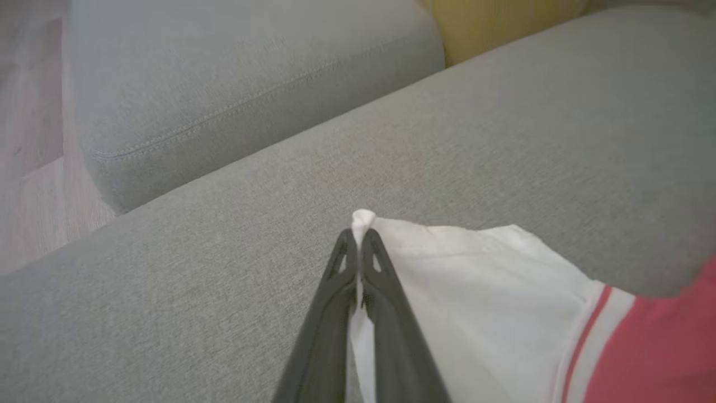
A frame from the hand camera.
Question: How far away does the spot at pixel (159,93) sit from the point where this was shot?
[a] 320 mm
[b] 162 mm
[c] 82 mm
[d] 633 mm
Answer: [a]

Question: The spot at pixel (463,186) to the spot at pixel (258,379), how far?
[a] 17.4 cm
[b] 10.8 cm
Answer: [a]

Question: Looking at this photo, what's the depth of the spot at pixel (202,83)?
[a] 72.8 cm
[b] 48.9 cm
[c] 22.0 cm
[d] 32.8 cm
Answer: [d]

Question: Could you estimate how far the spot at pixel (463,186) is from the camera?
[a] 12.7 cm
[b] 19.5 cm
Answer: [b]

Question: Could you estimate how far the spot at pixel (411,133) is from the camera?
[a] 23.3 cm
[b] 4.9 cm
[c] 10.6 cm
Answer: [a]

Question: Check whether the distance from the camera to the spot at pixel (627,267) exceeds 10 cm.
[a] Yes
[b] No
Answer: [a]

